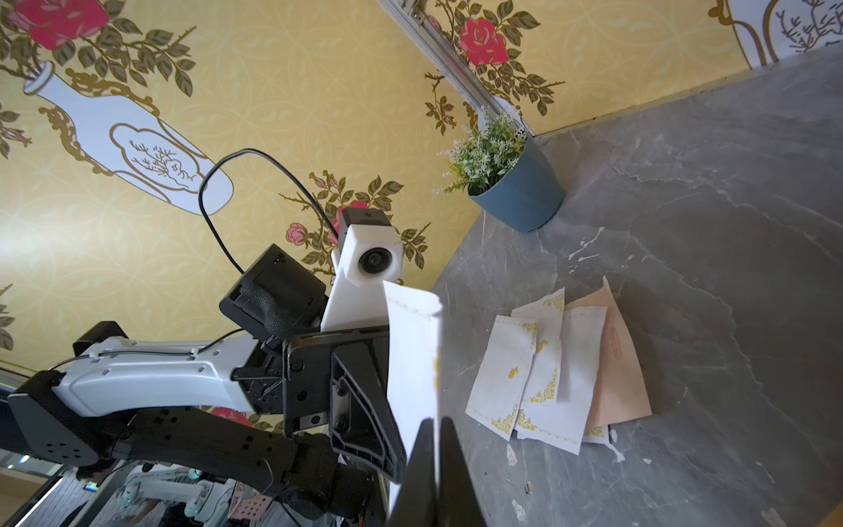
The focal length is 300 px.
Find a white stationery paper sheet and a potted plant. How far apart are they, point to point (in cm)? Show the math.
White stationery paper sheet: pixel (554, 425), depth ≈ 30.7 cm
Potted plant: pixel (498, 163), depth ≈ 45.4 cm
Difference in the image plane ≈ 30.0 cm
Depth difference = 45.4 - 30.7 = 14.7 cm
Straight-line distance = √(difference in the image plane² + depth difference²) = √(30.0² + 14.7²) = 33.4 cm
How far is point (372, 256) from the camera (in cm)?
18.4
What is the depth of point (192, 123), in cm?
58.6
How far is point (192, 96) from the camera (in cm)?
57.7
